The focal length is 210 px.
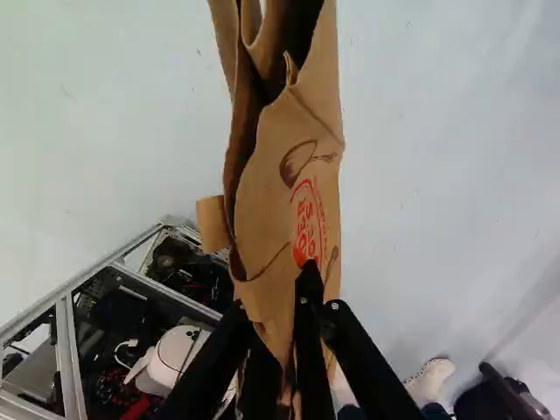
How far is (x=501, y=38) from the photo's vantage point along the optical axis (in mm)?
546

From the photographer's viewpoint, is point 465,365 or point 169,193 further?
point 465,365

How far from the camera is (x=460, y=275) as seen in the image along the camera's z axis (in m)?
0.813

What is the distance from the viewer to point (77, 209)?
681mm

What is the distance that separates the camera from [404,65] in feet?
1.874

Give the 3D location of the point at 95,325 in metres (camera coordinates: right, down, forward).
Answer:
(-0.341, 0.188, 0.358)

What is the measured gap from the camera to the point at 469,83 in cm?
58.8

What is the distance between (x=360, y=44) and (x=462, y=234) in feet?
2.339

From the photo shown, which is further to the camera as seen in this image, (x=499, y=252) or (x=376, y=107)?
(x=499, y=252)

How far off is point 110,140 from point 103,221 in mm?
277

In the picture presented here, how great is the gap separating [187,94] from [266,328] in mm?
690

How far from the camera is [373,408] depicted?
86 mm

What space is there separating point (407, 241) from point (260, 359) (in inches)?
31.50

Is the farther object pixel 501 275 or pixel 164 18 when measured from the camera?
pixel 501 275

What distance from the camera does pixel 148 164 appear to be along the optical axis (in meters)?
0.650

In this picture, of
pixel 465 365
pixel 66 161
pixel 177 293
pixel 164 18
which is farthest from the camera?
pixel 465 365

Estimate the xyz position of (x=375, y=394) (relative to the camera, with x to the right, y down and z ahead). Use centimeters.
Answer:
(3.5, 7.2, 8.4)

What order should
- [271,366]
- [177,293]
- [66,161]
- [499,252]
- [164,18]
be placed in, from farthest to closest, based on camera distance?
1. [499,252]
2. [66,161]
3. [164,18]
4. [177,293]
5. [271,366]

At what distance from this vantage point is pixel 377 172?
67.4 centimetres

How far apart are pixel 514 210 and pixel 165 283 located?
1191 mm

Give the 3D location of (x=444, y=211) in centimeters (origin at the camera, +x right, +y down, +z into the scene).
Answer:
(54.3, -2.6, 72.1)

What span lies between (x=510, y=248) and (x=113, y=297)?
4.076 ft

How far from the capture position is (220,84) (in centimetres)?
58.3
